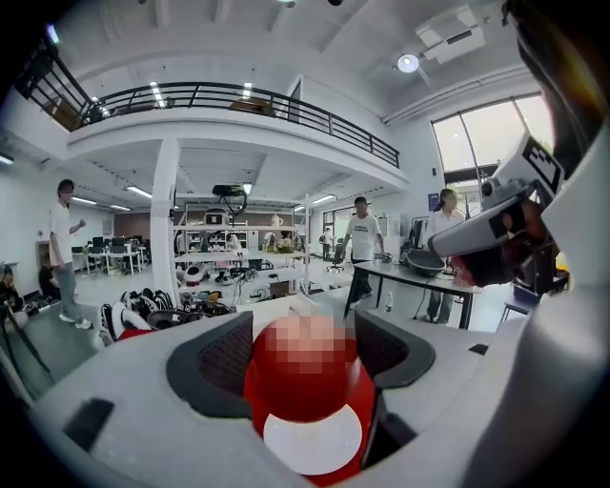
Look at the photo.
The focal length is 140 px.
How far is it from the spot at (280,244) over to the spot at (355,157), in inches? 90.0 in
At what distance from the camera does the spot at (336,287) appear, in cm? 318.1 cm
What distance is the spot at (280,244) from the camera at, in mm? 2195 mm
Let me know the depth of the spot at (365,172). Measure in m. 2.775 m
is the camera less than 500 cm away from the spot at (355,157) Yep
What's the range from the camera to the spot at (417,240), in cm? 324.7 cm
